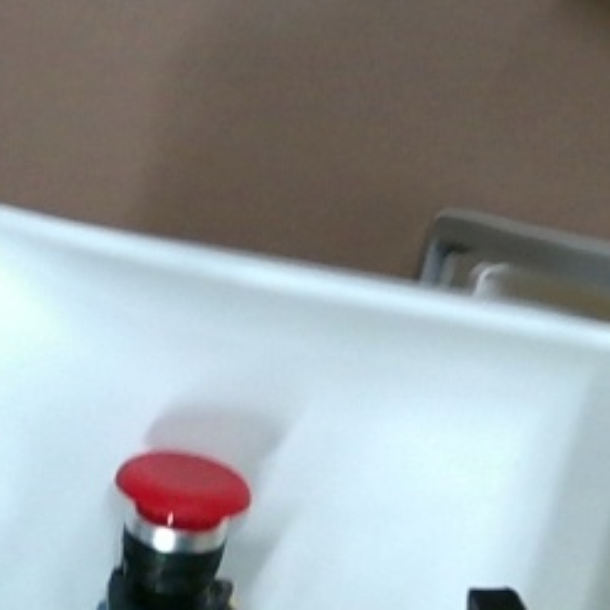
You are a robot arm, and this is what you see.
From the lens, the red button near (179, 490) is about 0.25 metres away.
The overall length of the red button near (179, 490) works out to 0.03 metres.
